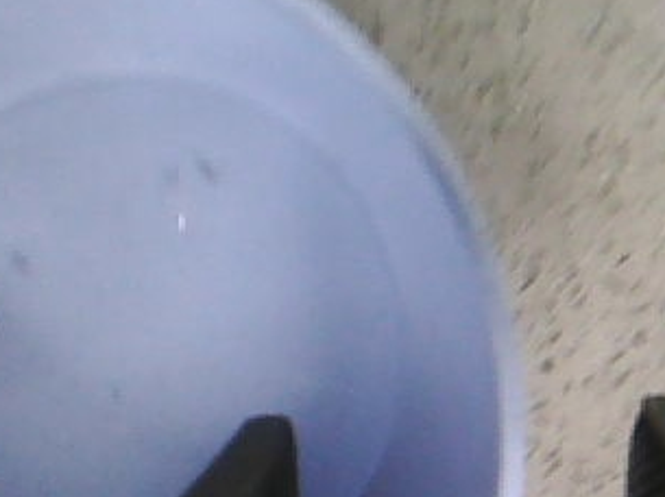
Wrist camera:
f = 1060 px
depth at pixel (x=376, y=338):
210 mm.
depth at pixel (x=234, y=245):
212 mm.
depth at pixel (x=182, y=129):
211 mm.
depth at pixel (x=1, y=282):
219 mm.
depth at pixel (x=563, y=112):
210 mm.
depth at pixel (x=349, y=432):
214 mm.
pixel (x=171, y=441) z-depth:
217 mm.
